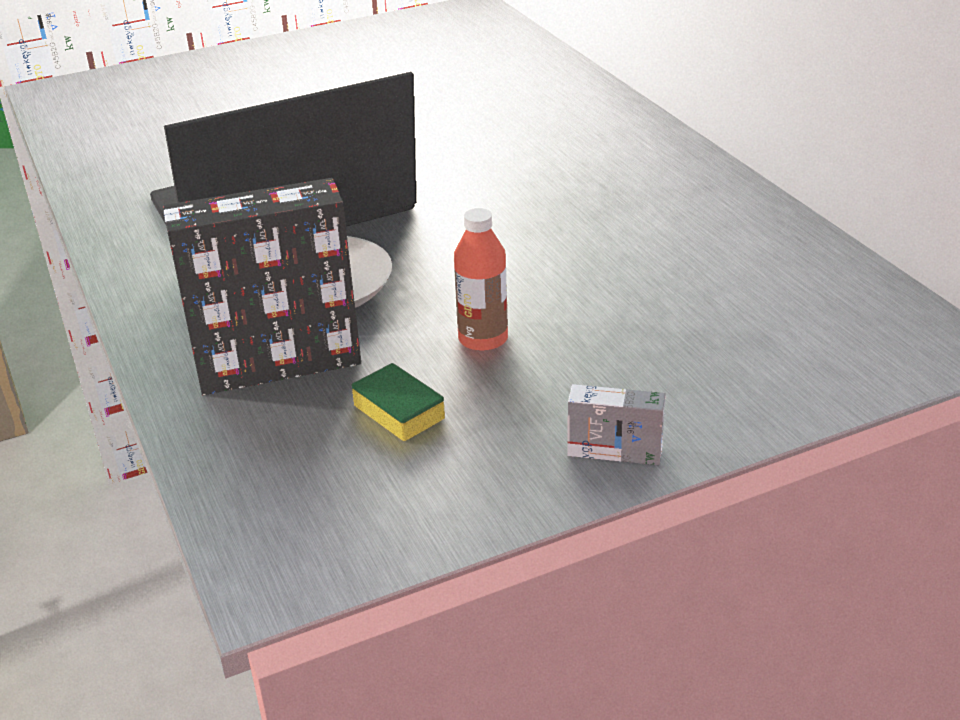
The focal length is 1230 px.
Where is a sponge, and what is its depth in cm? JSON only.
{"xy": [398, 401], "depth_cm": 124.8}
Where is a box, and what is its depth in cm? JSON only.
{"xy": [615, 424], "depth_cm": 117.8}
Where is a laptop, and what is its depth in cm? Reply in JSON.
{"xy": [305, 148], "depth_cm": 150.5}
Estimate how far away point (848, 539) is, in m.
0.816
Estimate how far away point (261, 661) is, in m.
0.656
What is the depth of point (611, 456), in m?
1.202
